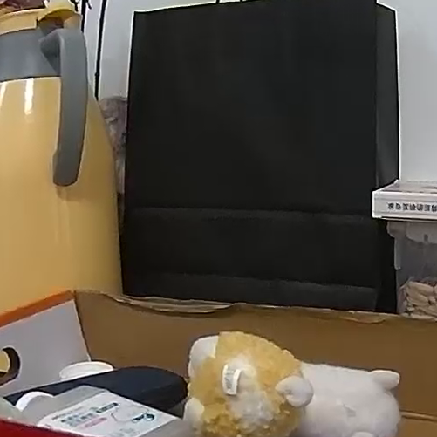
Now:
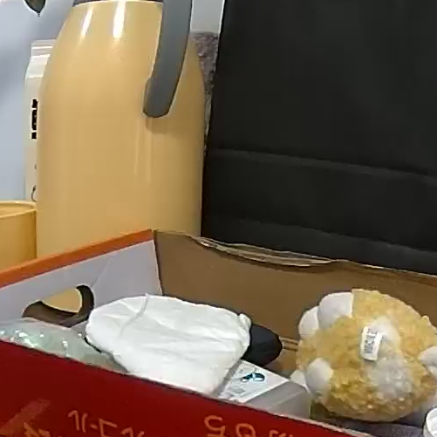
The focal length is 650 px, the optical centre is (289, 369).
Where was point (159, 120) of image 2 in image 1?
[69, 189]
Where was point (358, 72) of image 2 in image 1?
[255, 122]
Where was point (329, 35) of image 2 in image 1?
[226, 89]
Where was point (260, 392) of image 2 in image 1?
[147, 430]
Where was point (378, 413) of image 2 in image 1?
out of view
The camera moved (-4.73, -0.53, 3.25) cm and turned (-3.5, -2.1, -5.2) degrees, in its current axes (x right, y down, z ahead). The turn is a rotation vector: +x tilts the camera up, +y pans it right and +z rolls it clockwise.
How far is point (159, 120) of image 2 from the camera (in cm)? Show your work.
In image 1: (69, 189)
Lens distortion: too large to triangulate
Depth: about 44.9 cm
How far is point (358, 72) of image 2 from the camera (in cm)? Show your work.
In image 1: (255, 122)
Lens distortion: too large to triangulate
Depth: about 50.7 cm
